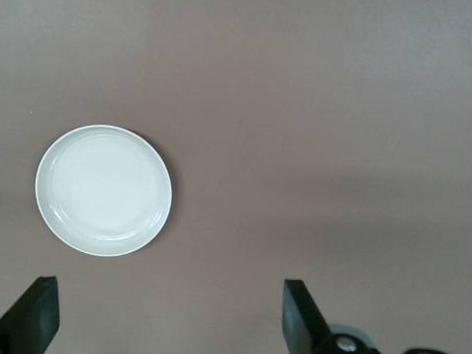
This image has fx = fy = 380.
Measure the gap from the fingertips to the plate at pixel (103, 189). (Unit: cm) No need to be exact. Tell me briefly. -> 43 cm in a straight line.
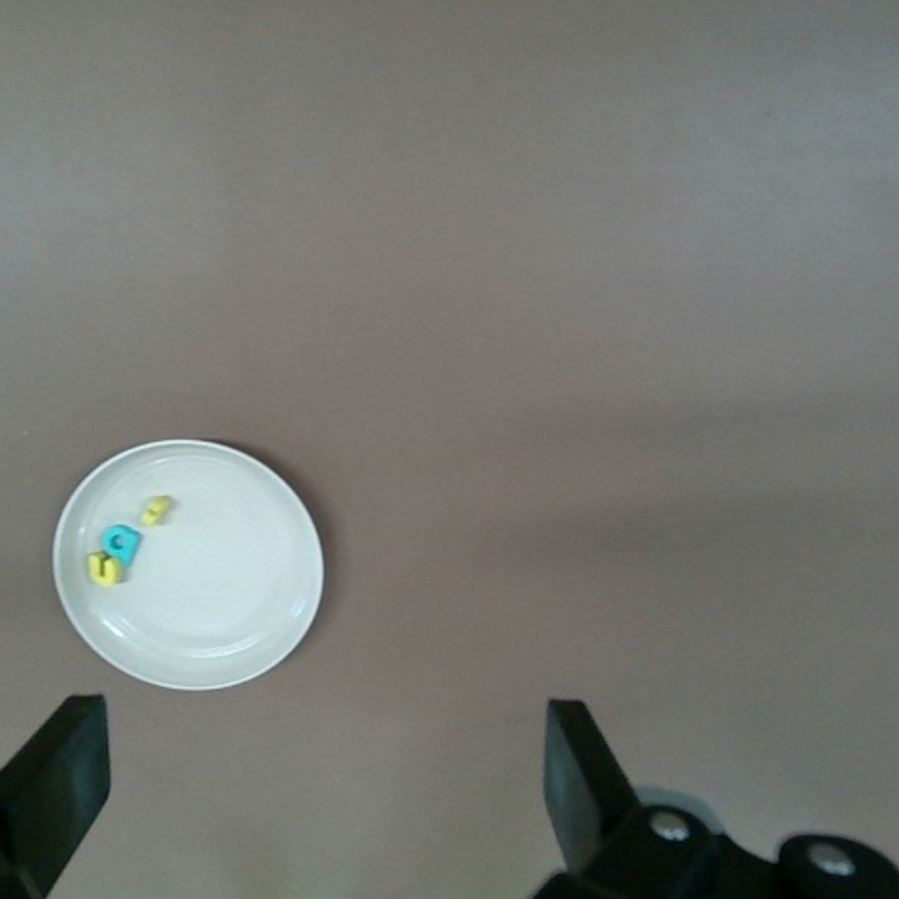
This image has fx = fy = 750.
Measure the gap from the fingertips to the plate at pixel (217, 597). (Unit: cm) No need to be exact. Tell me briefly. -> 44 cm in a straight line.
